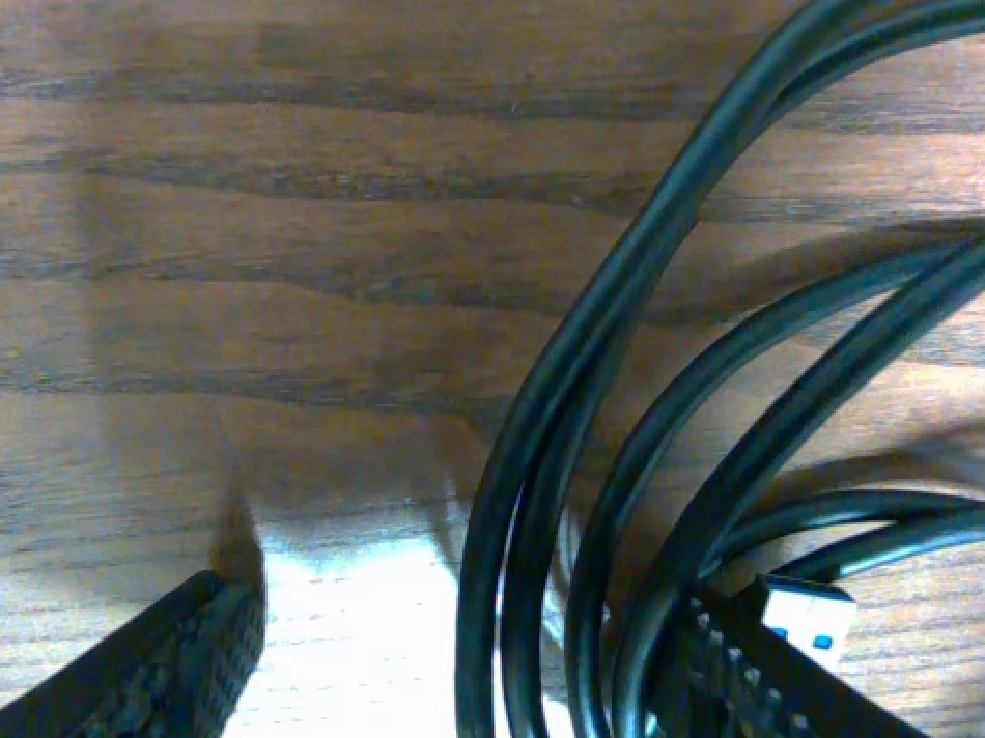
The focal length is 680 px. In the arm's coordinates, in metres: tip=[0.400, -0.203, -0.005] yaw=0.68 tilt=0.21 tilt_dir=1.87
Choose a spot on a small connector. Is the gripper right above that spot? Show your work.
Small connector: pixel (805, 610)
Going straight down, the gripper lands at: (437, 612)
Offset right in the picture ≈ 0.050 m
Offset up in the picture ≈ 0.003 m
Picture right, in the arm's axes = (cos(yaw), sin(yaw)) = (cos(0.68), sin(0.68)) = (0.778, 0.629)
Picture up, in the arm's axes = (-sin(yaw), cos(yaw)) = (-0.629, 0.778)
Move = offset right × picture right + offset up × picture up = 0.050 × (0.778, 0.629) + 0.003 × (-0.629, 0.778) = (0.037, 0.034) m
New position = tip + move = (0.400, -0.203) + (0.037, 0.034) = (0.437, -0.169) m
Distance to move = √(0.037² + 0.034²) = 0.050 m
Lined up (within 0.02 m)? 0.050 ≥ 0.02, so no
